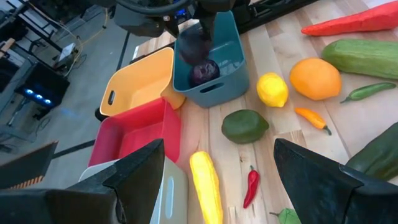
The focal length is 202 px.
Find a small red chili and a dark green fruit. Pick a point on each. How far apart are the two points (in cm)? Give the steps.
Small red chili: at (252, 185), depth ≈ 29.3 cm
Dark green fruit: at (245, 125), depth ≈ 31.8 cm
Gap across the image ≈ 8.7 cm
Depth gap = 31.8 - 29.3 = 2.5 cm
Straight-line distance = √(gap across the image² + depth gap²) = √(8.7² + 2.5²) = 9.1 cm
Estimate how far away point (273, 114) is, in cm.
34.7
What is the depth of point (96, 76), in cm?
298.8
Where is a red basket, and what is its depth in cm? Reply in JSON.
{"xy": [133, 133], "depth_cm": 49.2}
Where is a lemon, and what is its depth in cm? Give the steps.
Pixel: (272, 89)
Edges: (272, 72), (272, 106)
Apparent size = 106 - 72 = 34 px
True size ≈ 5.9 cm
Distance = focal length × true size / apparent size = 202 × 5.9 / 34 = 35.1 cm
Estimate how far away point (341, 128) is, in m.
0.29
